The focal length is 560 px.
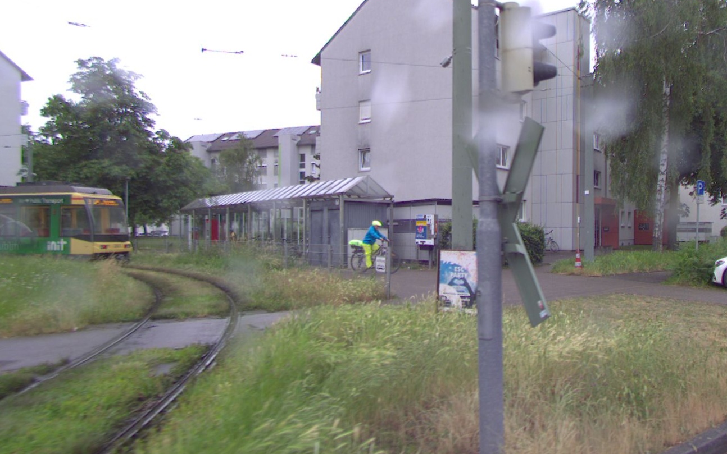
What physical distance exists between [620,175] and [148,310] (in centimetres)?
1629

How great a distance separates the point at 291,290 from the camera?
454 inches

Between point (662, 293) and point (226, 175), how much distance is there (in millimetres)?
67391

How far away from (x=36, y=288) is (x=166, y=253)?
12.3 meters

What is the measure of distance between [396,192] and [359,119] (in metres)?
4.87

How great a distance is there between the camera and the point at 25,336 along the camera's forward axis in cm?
832

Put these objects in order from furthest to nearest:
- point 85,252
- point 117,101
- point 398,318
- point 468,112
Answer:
point 117,101
point 85,252
point 468,112
point 398,318

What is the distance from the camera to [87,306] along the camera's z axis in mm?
9639

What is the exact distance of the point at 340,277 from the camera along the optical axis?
533 inches

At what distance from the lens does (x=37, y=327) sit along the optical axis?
8695 millimetres

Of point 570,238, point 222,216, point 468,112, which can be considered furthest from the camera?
point 222,216

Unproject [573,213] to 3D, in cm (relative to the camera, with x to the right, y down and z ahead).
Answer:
(1135, -70, 2895)

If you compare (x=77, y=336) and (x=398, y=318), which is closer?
(x=398, y=318)

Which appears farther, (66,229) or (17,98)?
(17,98)

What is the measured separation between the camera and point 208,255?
22027 millimetres

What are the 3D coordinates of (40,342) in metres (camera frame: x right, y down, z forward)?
(-4.21, 1.47, 7.86)

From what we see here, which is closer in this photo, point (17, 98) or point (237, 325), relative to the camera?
point (237, 325)

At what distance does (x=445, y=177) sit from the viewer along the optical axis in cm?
2749

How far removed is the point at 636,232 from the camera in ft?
148

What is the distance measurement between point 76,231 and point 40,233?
5.35 ft

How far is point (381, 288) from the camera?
12103mm

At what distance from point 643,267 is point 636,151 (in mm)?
4175

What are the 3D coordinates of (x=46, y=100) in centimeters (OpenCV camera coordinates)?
(-1997, -773, 3815)
